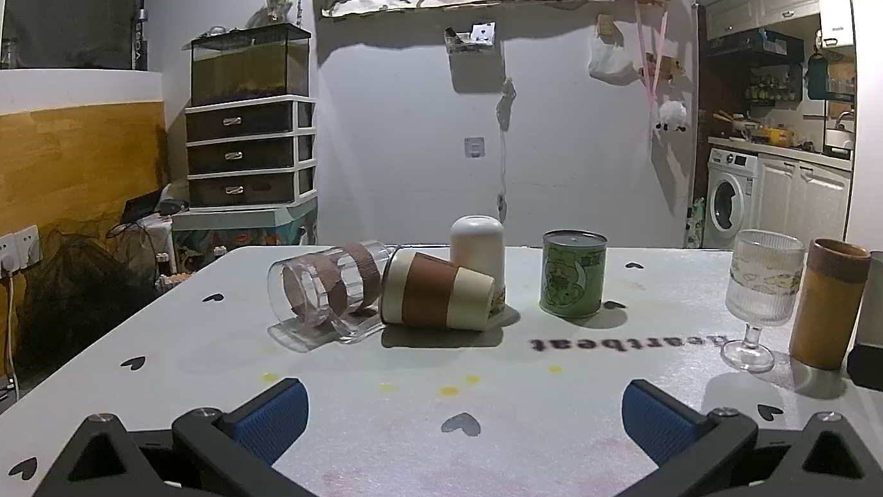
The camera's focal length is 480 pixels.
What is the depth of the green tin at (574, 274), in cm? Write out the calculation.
Physical span ≈ 7.0 cm
Edges: (540, 272), (603, 277)
Span in pixels = √((603 - 540)² + (277 - 272)²) = 63 px
Distance from the camera = focal length × physical span / span in pixels = 480 × 7.0 / 63 = 53.3 cm
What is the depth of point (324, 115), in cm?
128.3
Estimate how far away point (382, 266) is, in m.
0.514
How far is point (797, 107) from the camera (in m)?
2.456
